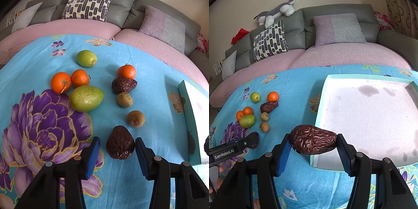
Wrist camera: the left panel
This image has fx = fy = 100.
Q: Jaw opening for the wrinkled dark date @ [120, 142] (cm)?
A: about 3.3 centimetres
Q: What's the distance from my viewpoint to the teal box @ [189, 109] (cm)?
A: about 18.0 centimetres
